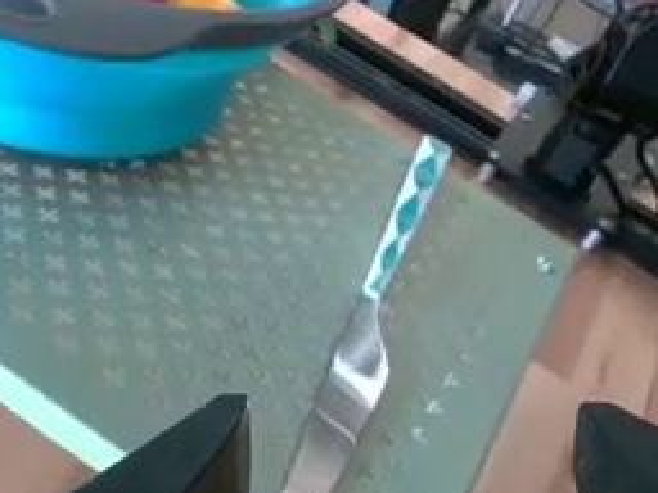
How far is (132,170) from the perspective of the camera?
305 mm

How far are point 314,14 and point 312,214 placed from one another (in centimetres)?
8.3

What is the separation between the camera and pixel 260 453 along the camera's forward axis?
0.23m

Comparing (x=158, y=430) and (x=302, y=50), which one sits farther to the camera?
(x=302, y=50)

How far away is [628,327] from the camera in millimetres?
635

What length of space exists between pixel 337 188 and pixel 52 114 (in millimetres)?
123

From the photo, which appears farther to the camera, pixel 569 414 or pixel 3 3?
pixel 569 414

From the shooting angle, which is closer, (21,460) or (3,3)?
(3,3)

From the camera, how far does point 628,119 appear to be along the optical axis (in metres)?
0.69

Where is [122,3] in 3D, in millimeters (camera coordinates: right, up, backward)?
(-52, 61, -216)

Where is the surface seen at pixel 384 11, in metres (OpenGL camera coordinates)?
(0.117, 0.495, -1.799)

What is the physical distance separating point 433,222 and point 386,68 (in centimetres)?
47.5

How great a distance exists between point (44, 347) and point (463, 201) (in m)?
0.21

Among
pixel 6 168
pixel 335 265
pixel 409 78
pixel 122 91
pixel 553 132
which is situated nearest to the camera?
pixel 122 91

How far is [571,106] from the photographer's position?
70.2cm

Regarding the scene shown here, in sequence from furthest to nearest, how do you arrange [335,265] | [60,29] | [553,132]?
1. [553,132]
2. [335,265]
3. [60,29]

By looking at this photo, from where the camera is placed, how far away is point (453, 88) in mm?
799

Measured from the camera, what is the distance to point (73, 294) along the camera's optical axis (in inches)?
9.70

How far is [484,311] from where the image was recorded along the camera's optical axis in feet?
1.04

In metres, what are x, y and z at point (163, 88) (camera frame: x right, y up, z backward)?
(-0.051, 0.049, -0.263)

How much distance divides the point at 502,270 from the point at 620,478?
257mm

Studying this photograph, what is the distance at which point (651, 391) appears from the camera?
584 millimetres

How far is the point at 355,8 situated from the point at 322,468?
2.451 ft
